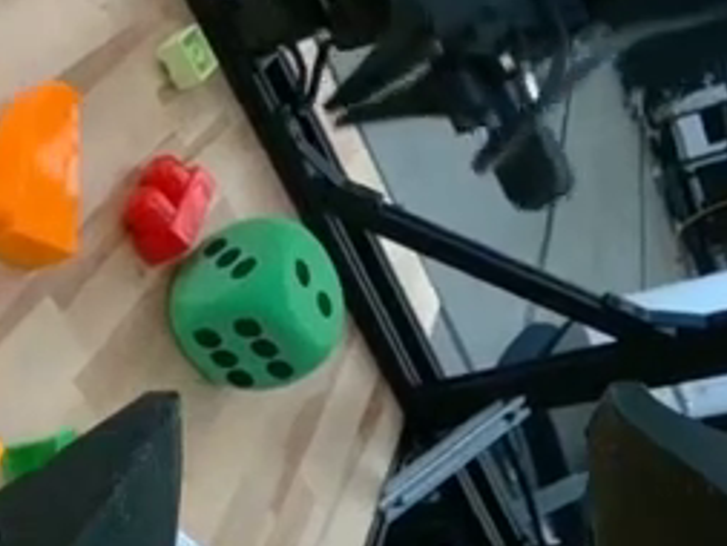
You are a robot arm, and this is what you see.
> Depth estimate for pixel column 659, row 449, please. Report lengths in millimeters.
The depth is 88 mm.
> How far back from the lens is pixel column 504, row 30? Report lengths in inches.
It's roughly 17 in from the lens.
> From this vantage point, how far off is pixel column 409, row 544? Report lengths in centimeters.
Looks like 88 cm.
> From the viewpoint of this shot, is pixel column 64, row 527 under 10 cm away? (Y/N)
Y
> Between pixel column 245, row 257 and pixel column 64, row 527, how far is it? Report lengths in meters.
About 0.48 m.
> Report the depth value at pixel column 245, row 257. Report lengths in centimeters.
55 cm, roughly.
